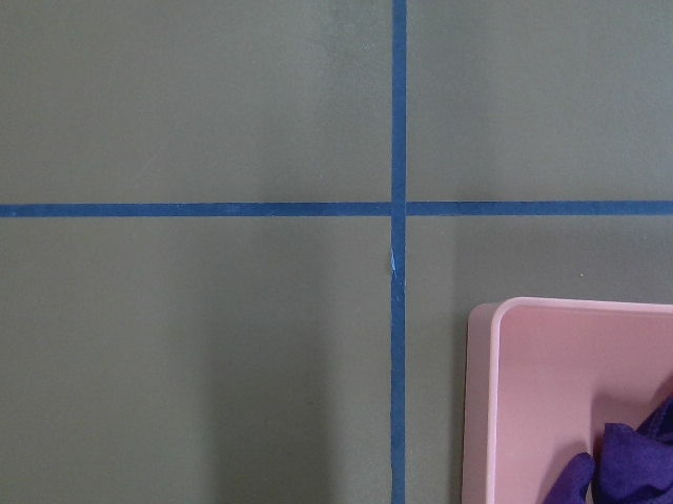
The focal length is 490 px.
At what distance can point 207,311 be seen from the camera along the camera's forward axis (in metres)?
0.354

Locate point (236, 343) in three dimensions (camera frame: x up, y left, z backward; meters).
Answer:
(-0.068, 0.074, -0.352)

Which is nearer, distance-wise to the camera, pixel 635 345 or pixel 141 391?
pixel 635 345

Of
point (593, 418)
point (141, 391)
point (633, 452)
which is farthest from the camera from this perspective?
point (141, 391)

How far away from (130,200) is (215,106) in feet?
0.307

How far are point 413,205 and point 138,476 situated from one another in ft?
0.918

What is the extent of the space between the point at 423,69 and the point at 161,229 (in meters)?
0.224

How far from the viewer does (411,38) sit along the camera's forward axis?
354 millimetres

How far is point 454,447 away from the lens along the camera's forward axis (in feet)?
1.116

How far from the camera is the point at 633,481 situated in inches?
11.74

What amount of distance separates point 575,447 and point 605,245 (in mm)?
141

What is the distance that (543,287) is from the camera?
34.1 cm

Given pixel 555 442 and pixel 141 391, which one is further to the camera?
pixel 141 391

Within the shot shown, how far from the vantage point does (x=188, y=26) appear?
364 mm

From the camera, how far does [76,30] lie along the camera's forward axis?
1.211 ft

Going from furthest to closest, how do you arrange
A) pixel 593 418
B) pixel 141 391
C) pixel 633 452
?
1. pixel 141 391
2. pixel 593 418
3. pixel 633 452

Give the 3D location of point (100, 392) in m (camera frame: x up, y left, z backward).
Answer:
(-0.104, 0.174, -0.356)

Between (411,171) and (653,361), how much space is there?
211 mm

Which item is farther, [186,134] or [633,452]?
[186,134]

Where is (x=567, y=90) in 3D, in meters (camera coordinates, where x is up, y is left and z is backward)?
(0.114, -0.163, -0.345)

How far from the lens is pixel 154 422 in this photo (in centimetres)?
35.3

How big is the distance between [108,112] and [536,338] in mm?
352

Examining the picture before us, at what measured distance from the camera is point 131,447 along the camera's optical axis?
13.90 inches
